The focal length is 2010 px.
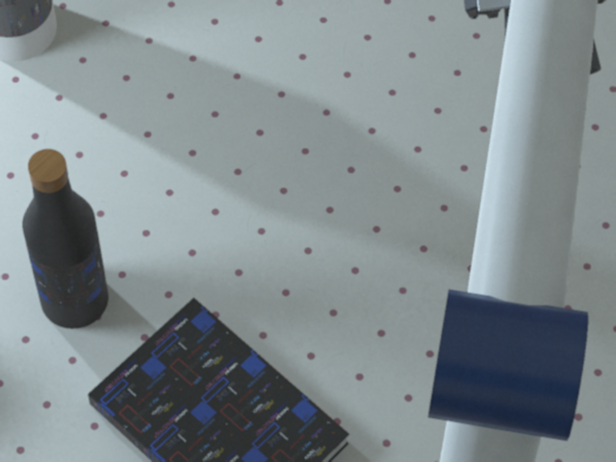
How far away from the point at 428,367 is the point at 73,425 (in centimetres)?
30.8

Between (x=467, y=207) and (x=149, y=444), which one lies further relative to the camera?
(x=467, y=207)

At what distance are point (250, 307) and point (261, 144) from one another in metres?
0.166

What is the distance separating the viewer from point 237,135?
1.842 metres

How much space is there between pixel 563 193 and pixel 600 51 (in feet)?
2.518

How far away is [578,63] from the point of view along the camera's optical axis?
1219 mm

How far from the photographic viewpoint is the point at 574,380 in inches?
41.49

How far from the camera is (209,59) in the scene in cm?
188.2

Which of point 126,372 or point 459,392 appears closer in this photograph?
point 459,392

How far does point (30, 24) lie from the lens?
183.6 cm

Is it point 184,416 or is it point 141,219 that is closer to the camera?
point 184,416

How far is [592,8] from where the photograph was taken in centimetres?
126.1

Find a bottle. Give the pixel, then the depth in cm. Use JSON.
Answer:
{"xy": [64, 245], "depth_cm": 162.0}

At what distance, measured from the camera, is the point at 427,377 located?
1728mm

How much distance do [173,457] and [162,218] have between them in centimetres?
24.1

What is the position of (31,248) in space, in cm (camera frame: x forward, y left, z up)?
(163.7, 22.6, -1.5)

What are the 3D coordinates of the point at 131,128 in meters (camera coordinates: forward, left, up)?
(1.845, 0.162, 0.094)

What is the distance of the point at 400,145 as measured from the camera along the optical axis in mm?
1839
